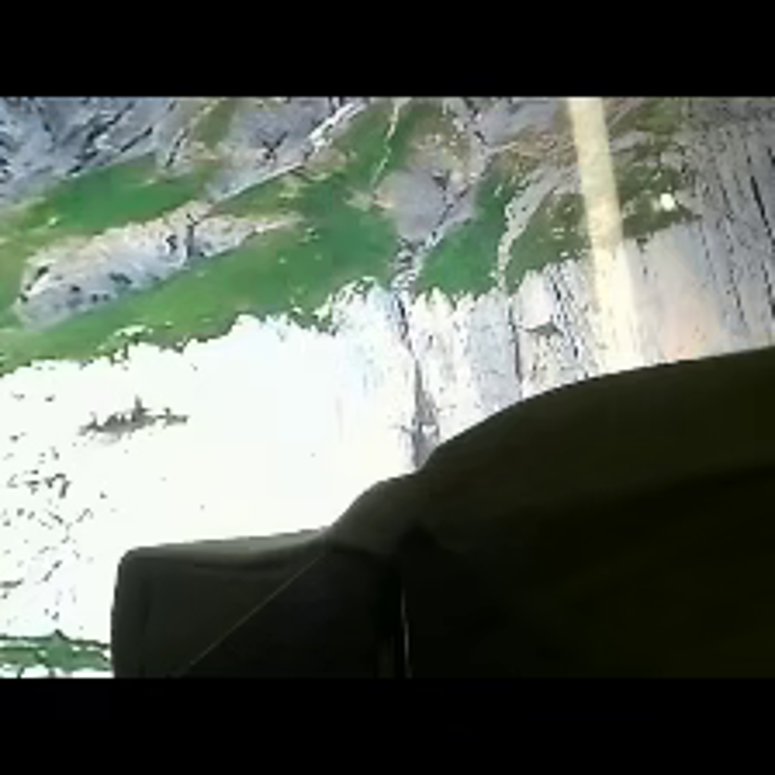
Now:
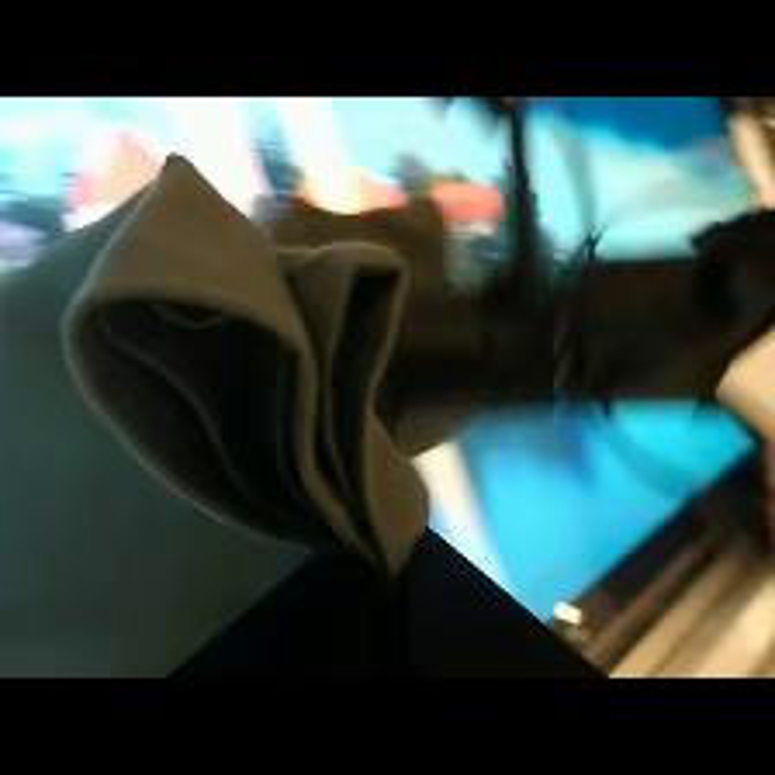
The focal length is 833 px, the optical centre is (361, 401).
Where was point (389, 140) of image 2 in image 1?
out of view
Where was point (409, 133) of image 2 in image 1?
out of view
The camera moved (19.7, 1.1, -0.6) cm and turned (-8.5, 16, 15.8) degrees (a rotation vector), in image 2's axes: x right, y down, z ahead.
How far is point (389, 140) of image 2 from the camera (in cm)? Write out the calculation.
In image 1: out of view, so can't triangulate
Depth by eye ~ 52.3 cm
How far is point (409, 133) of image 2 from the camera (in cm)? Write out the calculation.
In image 1: out of view, so can't triangulate
Depth by eye ~ 54.2 cm
